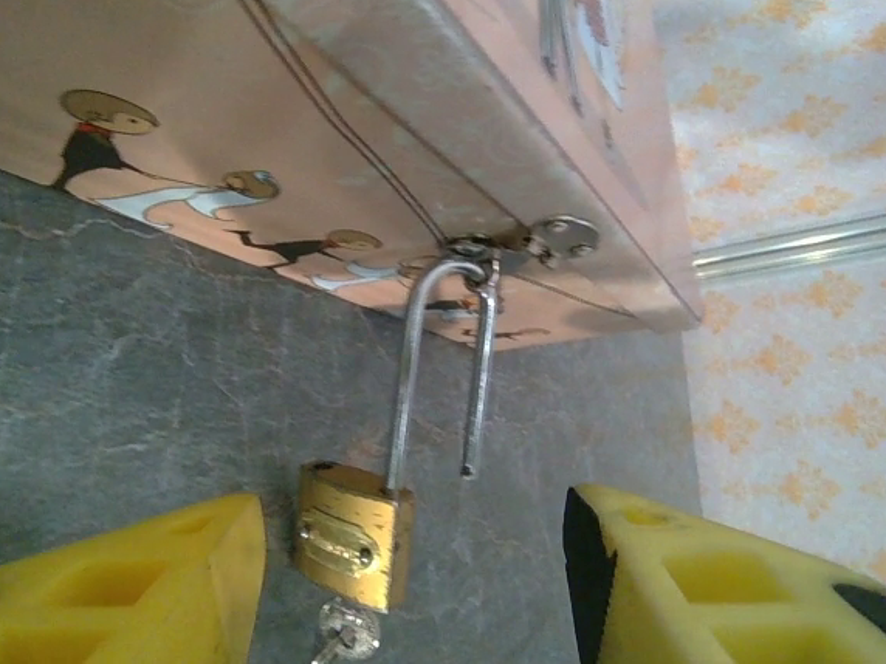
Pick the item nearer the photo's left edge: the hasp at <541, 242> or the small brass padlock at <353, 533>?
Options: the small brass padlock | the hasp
the small brass padlock
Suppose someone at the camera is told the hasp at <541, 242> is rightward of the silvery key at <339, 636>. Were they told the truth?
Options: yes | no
yes
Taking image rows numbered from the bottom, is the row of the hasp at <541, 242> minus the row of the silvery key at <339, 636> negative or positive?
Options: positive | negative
positive
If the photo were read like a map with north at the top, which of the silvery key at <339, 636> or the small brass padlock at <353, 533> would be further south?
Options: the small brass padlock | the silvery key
the silvery key
